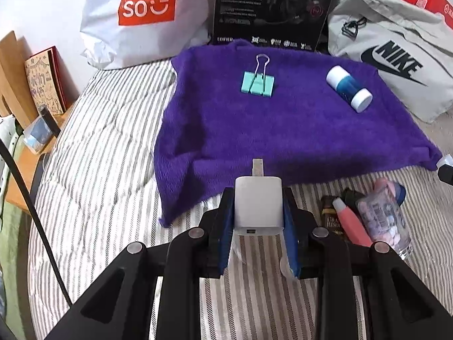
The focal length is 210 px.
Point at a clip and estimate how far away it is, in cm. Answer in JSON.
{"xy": [257, 83], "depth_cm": 27.0}
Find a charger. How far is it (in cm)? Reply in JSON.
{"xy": [257, 193], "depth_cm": 10.2}
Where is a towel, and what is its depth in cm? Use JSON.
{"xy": [309, 136], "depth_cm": 24.1}
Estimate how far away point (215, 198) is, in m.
0.18
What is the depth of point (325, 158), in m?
0.22
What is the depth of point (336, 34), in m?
0.35
